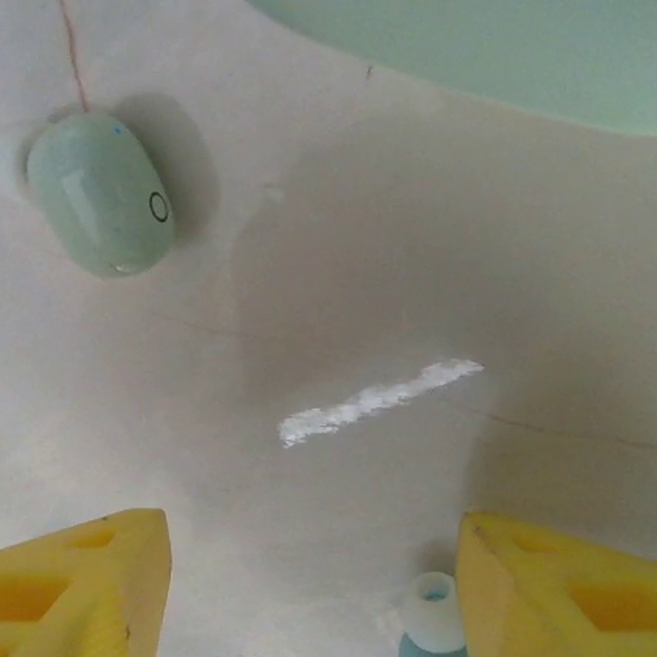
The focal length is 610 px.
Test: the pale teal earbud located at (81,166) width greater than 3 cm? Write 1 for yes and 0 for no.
0

